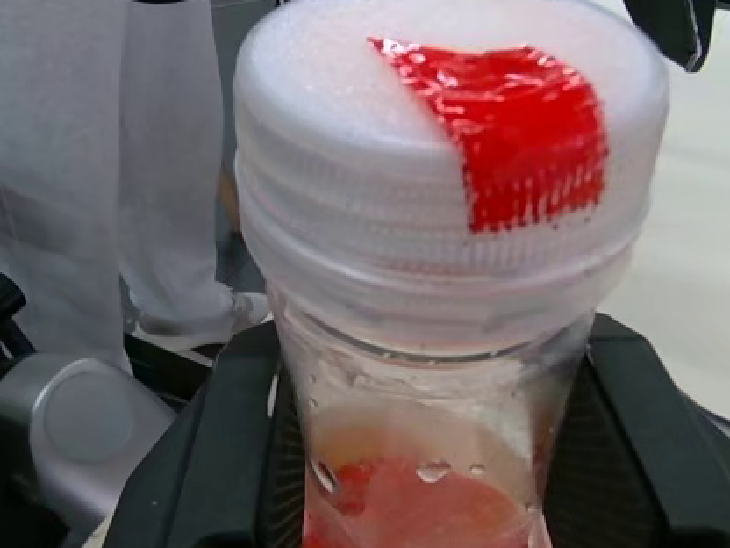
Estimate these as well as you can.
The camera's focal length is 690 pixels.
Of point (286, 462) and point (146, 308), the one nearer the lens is point (286, 462).
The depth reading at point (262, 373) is 2.9 inches.
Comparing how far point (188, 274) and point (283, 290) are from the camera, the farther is point (188, 274).
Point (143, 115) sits 34.5 inches from the camera.
